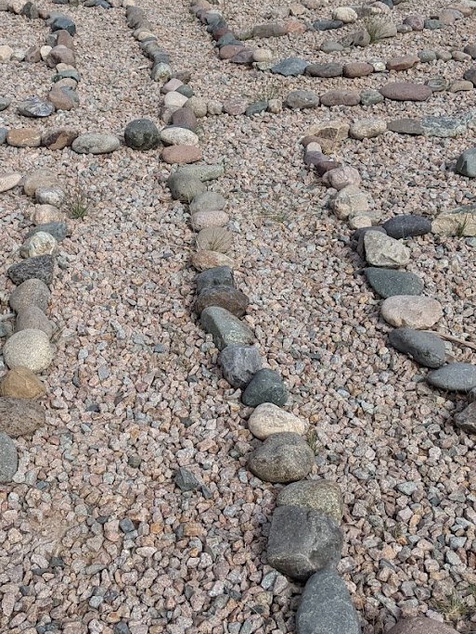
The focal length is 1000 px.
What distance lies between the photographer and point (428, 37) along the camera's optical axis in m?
8.74

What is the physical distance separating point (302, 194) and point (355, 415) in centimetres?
225

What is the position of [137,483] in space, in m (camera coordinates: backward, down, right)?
(-3.54, 0.59, -0.36)

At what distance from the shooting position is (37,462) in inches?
143

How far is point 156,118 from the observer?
6959 mm

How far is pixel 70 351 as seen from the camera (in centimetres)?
430

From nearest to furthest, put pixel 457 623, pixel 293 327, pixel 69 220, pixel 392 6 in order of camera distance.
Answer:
pixel 457 623, pixel 293 327, pixel 69 220, pixel 392 6

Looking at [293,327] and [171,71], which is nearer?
[293,327]

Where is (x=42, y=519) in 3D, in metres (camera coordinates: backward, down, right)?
(-3.38, 0.68, -0.66)

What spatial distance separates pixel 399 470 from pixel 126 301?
166 cm

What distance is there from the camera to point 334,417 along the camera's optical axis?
154 inches

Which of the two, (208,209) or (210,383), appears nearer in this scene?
(210,383)

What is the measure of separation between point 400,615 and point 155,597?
727mm

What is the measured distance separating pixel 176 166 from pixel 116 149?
475mm

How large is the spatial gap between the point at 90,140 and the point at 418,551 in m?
3.98

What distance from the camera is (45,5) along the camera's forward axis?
965cm

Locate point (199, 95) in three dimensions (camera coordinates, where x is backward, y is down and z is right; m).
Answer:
(-7.34, -1.64, -0.29)

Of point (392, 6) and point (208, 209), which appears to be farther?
point (392, 6)

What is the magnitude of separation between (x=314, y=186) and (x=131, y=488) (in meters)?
2.94

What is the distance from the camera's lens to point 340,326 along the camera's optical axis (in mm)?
4515

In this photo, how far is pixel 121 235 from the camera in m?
5.34

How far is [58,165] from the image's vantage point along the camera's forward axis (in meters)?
6.22

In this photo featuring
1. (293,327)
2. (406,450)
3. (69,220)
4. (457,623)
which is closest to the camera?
(457,623)
